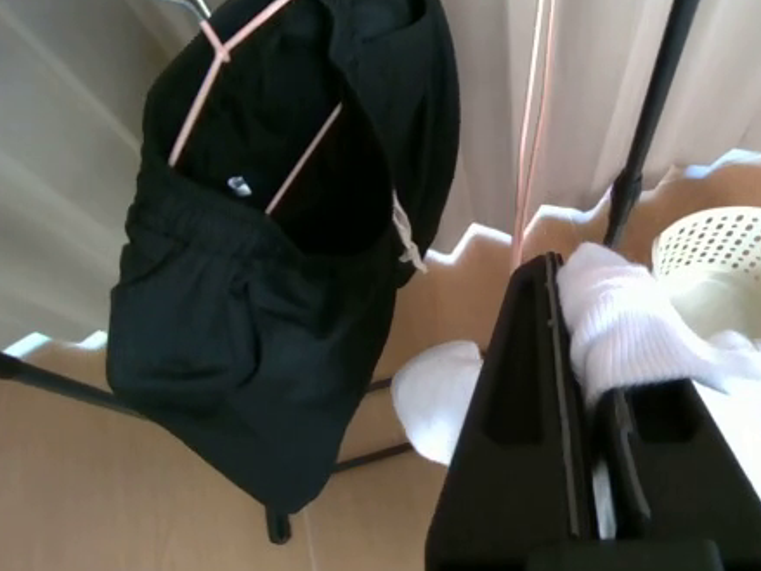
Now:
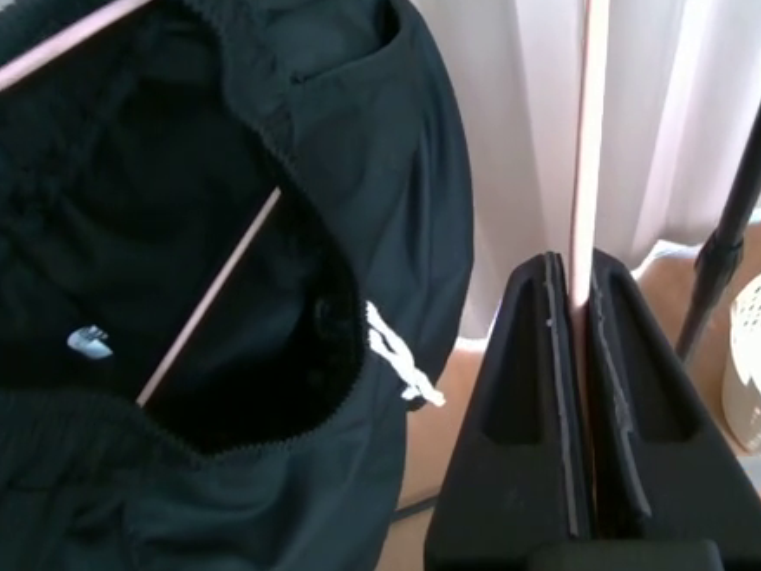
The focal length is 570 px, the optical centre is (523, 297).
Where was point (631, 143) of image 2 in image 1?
[592, 95]
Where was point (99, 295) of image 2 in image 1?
[247, 160]
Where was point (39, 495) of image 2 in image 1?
[224, 261]
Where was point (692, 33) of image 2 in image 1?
[649, 10]
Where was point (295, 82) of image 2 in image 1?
[363, 42]
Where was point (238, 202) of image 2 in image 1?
[319, 113]
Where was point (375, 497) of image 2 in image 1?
[370, 334]
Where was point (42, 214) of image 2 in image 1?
[231, 109]
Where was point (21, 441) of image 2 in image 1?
[223, 229]
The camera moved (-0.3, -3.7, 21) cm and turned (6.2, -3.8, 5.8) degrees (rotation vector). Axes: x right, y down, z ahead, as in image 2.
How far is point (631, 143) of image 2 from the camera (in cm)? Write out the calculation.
In image 1: (592, 95)
Lens distortion: small
Corrected for the turn = (592, 95) rotated by (-6.2, 3.8, -5.8) degrees = (611, 153)
Disparity in x = 611 − 631 = -20 px
Pixels from centre = 611 − 523 = 88 px
Depth = (focal length × move right − pixels from centre × move ahead) / disparity = (570 × (-0.3) − 88 × 21) / (-20) = (-171 − 1848) / (-20) = -2019 / (-20) = 101.0 cm
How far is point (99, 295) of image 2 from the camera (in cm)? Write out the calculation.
In image 1: (247, 160)
Lens distortion: small
Corrected for the turn = (247, 160) rotated by (-6.2, 3.8, -5.8) degrees = (288, 252)
Disparity in x = 288 − 99 = 189 px
Pixels from centre = 288 − 523 = -235 px
Depth = (focal length × move right − pixels from centre × move ahead) / disparity = (570 × (-0.3) − (-235) × 21) / 189 = (-171 − (-4935)) / 189 = 4764 / 189 = 25.2 cm
